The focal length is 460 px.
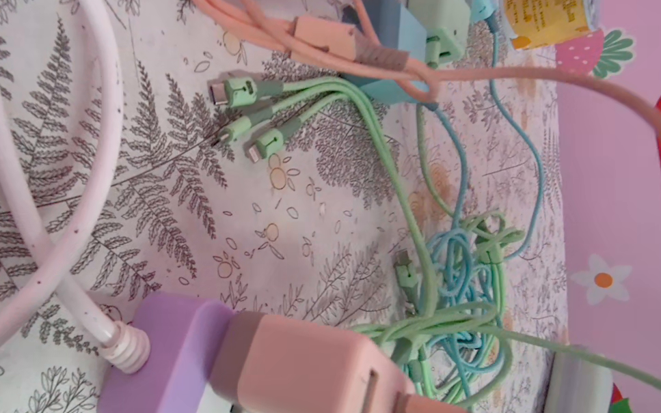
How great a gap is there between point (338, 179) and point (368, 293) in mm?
66

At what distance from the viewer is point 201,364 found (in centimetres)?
13.3

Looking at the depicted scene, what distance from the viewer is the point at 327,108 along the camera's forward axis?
0.842ft

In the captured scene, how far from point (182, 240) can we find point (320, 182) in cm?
9.6

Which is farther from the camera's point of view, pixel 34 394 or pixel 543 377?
pixel 543 377

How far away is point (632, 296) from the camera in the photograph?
713 mm

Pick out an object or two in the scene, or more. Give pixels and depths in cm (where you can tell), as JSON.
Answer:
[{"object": "pink plug", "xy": [311, 381], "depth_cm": 11.8}, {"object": "purple power strip", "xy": [169, 396], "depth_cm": 12.3}, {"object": "white cord", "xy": [110, 105]}]

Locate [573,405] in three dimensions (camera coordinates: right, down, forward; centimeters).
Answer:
(23.8, 19.4, 55.0)

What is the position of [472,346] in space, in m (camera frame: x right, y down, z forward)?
(0.100, 0.100, 0.380)

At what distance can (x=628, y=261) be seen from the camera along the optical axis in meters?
0.714

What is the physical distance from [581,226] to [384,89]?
1.831 feet

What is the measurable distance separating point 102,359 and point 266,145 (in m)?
0.109

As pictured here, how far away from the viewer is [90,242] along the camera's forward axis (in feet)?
0.443

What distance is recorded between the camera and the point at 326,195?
0.823ft

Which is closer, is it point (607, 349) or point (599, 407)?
point (599, 407)

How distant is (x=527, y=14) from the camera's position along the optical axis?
1.644 feet

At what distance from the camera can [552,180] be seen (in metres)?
0.658

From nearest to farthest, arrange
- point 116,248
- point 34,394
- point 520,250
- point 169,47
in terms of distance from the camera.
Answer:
point 34,394 < point 116,248 < point 169,47 < point 520,250
